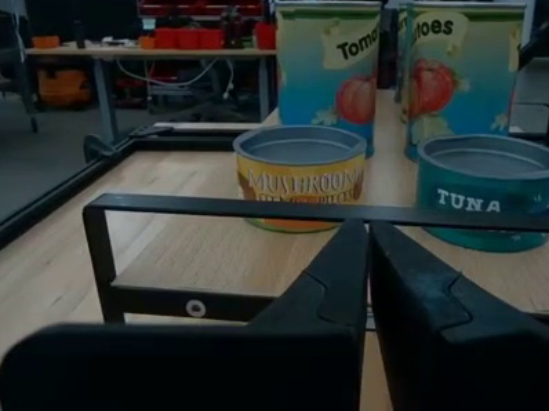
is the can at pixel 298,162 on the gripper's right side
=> no
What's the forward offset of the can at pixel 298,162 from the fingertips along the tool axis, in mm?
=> 104 millimeters
